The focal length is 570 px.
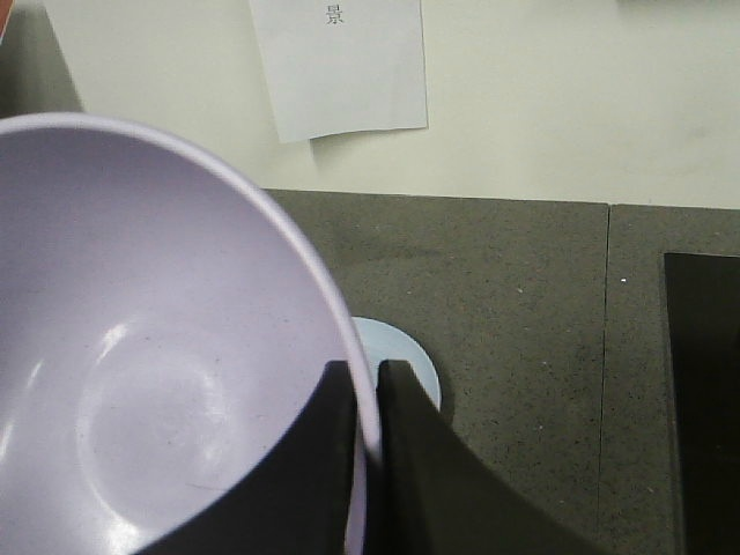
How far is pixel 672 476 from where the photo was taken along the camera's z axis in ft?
1.557

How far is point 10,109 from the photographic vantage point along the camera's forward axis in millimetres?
1055

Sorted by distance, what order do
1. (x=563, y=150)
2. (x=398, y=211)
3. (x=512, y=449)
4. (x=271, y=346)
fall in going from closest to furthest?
1. (x=271, y=346)
2. (x=512, y=449)
3. (x=563, y=150)
4. (x=398, y=211)

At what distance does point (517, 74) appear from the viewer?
72.3 cm

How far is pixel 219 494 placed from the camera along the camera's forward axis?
0.157 m

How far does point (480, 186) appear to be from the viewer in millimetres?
840

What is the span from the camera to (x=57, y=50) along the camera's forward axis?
939mm

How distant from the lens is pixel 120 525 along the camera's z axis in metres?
0.157

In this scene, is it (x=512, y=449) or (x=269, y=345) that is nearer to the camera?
(x=269, y=345)

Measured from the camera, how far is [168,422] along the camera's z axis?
0.533 ft

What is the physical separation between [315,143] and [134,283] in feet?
2.467

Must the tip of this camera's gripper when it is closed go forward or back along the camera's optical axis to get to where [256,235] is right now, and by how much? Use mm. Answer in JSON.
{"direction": "forward", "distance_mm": 22}

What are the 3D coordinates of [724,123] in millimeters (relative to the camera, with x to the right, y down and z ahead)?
(420, -162, 679)

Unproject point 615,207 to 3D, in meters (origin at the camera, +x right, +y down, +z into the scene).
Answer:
(0.335, -0.071, 0.779)

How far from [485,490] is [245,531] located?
0.098ft

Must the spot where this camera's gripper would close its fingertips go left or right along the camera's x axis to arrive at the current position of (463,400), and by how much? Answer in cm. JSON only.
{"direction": "right", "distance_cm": 9.3}

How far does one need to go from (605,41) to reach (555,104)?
3.64 inches

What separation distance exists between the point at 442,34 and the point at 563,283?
0.346 m

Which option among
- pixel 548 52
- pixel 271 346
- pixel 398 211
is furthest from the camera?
pixel 398 211

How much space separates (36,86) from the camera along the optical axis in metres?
1.005

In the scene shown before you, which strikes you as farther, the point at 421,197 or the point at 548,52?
the point at 421,197

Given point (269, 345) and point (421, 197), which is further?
point (421, 197)

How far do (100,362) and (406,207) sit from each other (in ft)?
2.361

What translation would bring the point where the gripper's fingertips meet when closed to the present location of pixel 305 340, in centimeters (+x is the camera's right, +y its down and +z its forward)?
(-1.6, -0.9, 2.7)

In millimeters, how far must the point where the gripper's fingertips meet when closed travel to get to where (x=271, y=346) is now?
44

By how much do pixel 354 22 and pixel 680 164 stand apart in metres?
0.450

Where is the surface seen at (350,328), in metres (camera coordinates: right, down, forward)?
(-0.003, 0.013, 0.110)
